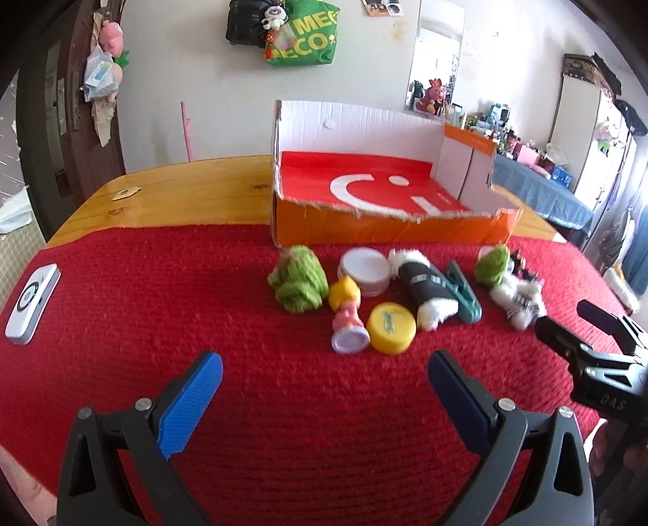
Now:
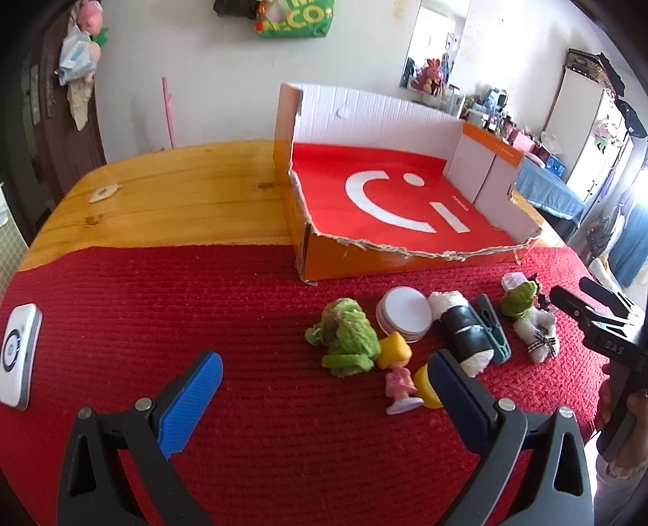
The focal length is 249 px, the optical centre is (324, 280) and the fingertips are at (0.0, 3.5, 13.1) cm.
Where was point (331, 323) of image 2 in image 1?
[284, 261]
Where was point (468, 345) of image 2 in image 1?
[424, 292]
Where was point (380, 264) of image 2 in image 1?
[342, 227]
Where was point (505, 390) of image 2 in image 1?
[479, 349]
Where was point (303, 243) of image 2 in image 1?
[273, 211]
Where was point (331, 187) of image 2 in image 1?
[316, 186]
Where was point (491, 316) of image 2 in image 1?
[458, 277]
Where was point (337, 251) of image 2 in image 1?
[299, 213]
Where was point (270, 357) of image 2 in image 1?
[236, 295]
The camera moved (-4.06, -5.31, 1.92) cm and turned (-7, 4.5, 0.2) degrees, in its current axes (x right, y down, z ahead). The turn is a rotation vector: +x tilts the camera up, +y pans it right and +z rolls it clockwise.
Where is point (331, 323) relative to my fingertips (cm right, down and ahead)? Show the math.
In image 1: (284, 261)
Lens distortion: small
Without the rotation = (284, 261) rotated by (7, -4.5, -0.2) degrees = (263, 230)
Disparity in y = 230 − 323 = -93 px
Pixels from centre = 230 − 280 = -50 px
Depth = (focal length × move down − pixels from centre × move ahead) / disparity = (249 × (-5.31) − (-50) × 1.92) / (-93) = (-1322.19 − (-96)) / (-93) = -1226.19 / (-93) = 13.2 cm
Right of the camera = (x − centre x) × depth / focal length = (331 − 324) × 13.2 / 249 = 0.4 cm
Down from the camera = (y − centre y) × depth / focal length = (323 − 280) × 13.2 / 249 = 2.3 cm
From the fingertips = (right, down, depth) − fingertips = (0.4, 2.3, 13.2) − (0.0, 3.5, 13.1) = (0.4, -1.2, 0.1) cm
Is that point where the fingertips would close? maybe
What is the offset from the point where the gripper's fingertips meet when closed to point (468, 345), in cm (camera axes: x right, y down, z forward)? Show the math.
In image 1: (424, 292)
Lens distortion: too large to triangulate
Depth by eye ≈ 13.7 cm
Right of the camera ≈ 9.3 cm
Down from the camera ≈ 4.2 cm
From the fingertips = (right, down, depth) − fingertips = (9.3, 4.2, 13.7) − (0.0, 3.5, 13.1) = (9.3, 0.7, 0.6) cm
Is that point where the fingertips would close? no
